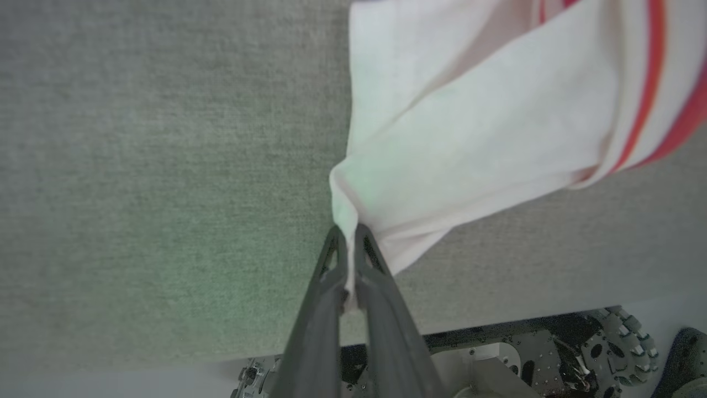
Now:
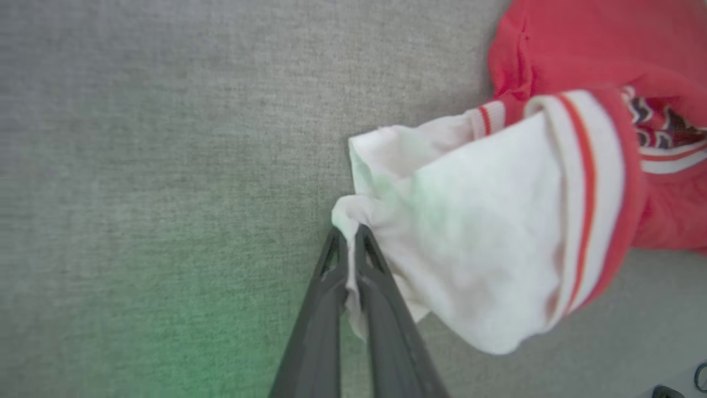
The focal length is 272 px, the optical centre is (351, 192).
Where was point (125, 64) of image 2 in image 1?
out of view
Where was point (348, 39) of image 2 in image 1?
out of view
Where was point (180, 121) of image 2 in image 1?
out of view
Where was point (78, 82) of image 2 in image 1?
out of view
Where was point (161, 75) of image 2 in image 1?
out of view
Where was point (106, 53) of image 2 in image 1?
out of view
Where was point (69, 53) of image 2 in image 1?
out of view
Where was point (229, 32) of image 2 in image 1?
out of view
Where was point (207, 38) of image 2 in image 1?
out of view
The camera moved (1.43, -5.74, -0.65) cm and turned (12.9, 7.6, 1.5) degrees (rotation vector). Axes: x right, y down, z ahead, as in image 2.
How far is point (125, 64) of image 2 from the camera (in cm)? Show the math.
Same point in image 1: out of view, so can't triangulate
Estimated depth ≈ 8.9 cm
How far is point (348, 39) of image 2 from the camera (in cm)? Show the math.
Same point in image 1: out of view, so can't triangulate
Estimated depth ≈ 10.6 cm
